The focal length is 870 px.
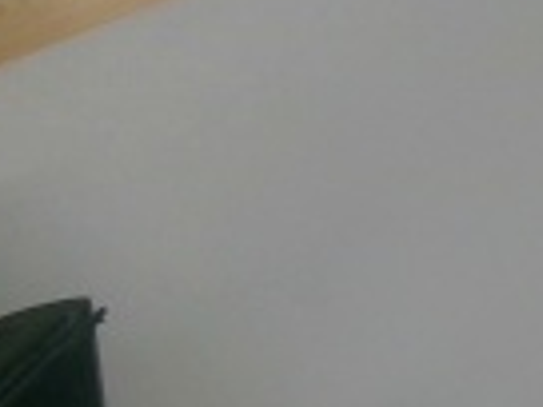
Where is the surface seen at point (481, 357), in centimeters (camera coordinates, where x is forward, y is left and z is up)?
(27.7, -6.9, -5.1)

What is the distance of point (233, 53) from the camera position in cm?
41.4

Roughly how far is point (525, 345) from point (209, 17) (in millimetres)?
238

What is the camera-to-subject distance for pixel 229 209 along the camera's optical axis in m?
0.339

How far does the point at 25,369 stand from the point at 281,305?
0.724ft

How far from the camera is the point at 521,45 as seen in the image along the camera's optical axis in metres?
0.405

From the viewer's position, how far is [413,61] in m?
0.400

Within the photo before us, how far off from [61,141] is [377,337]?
164 mm

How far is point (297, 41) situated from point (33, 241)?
15.8cm

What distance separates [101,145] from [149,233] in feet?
0.190

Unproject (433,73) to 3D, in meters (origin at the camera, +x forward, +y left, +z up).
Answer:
(0.393, -0.074, 0.059)

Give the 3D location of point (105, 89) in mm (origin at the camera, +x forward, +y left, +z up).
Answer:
(400, 70, 49)

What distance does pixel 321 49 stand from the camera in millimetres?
412

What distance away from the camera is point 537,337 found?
28.1 cm

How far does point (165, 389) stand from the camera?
0.281 m

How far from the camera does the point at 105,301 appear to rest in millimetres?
311

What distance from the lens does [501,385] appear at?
0.879 feet

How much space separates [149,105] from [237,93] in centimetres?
3.8
